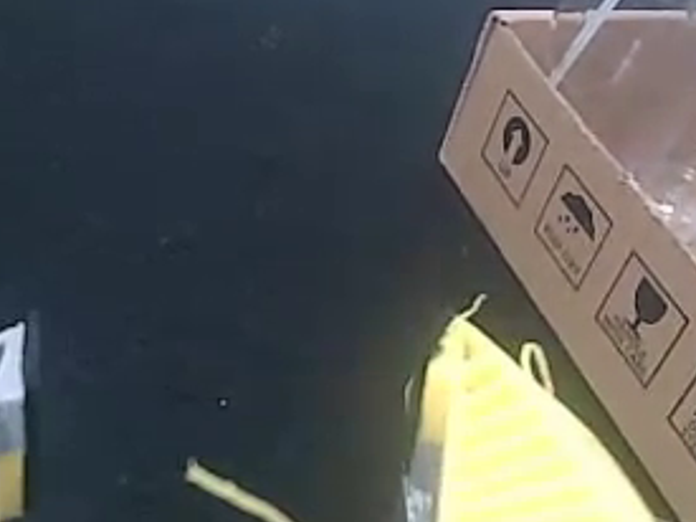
Please compare the spot at (x=578, y=285) and the spot at (x=520, y=475) and say which is nearer to the camera. Tell me briefly. Answer: Looks like the spot at (x=520, y=475).
Please compare the spot at (x=484, y=371) and the spot at (x=249, y=338) and say which is nearer to the camera. Tell me briefly. Answer: Looks like the spot at (x=484, y=371).
Please compare the spot at (x=530, y=57) and the box seen at (x=666, y=302) and say which is nearer to the camera. Tell me briefly. Answer: Looks like the box seen at (x=666, y=302).
What's the distance from my viewpoint to the spot at (x=31, y=302)? [cm] Round it. Answer in a sentence. Answer: The spot at (x=31, y=302) sits about 29cm away.
Distance from the box seen at (x=666, y=302) to the spot at (x=355, y=388)? [cm] Round it. Tell me briefly. Answer: Around 7cm.
